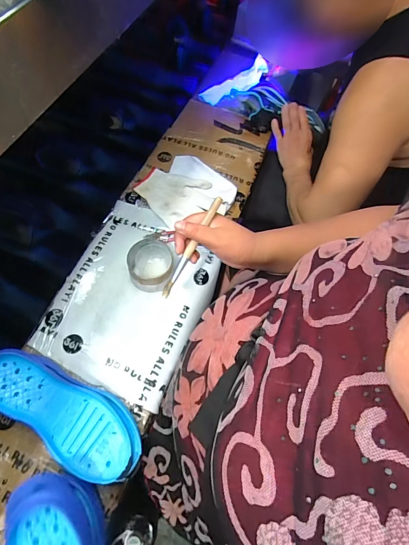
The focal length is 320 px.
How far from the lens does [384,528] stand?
0.527 feet

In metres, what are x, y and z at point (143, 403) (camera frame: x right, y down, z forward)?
(-0.098, 0.206, 0.526)

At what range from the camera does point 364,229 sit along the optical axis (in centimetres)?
46.0

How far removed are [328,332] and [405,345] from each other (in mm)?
185

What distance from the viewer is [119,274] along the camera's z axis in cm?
62.4

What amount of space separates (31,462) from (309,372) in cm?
45.3

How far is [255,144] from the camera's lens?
823mm

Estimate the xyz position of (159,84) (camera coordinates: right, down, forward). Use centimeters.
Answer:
(-14.0, -59.0, 97.2)

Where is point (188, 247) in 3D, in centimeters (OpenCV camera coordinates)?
(-2.3, -3.5, 44.1)

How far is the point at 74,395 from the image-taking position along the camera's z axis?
0.485m

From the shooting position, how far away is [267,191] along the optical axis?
791 millimetres

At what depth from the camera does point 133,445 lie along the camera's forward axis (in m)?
0.477

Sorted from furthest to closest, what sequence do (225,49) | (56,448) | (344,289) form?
(225,49)
(56,448)
(344,289)

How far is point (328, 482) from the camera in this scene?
0.190 meters

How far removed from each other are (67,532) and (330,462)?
34.1 cm

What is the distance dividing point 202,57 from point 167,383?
38.90 inches

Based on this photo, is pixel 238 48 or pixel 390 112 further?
pixel 238 48

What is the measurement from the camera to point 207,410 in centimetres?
37.2

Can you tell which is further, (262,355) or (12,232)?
(12,232)

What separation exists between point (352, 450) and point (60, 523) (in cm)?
35.9

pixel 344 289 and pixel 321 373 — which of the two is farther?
pixel 344 289

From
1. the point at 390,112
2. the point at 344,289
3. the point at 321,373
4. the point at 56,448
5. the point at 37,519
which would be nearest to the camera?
the point at 321,373

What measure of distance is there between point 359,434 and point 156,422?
395 mm
